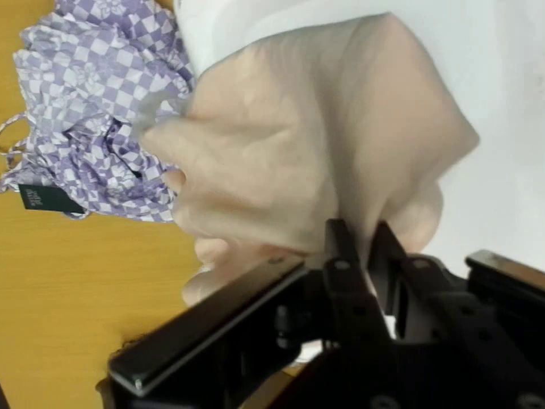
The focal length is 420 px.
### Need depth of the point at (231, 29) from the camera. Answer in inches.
Roughly 12.7 in from the viewpoint.

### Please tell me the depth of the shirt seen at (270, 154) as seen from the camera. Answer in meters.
About 0.191 m.

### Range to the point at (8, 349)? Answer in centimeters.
Around 71.9 cm.

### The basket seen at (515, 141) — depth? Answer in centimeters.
31.1 cm, roughly.

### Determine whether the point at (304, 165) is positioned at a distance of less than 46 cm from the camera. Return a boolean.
true

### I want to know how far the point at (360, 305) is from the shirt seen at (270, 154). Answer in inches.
Around 4.2 in, point to point.

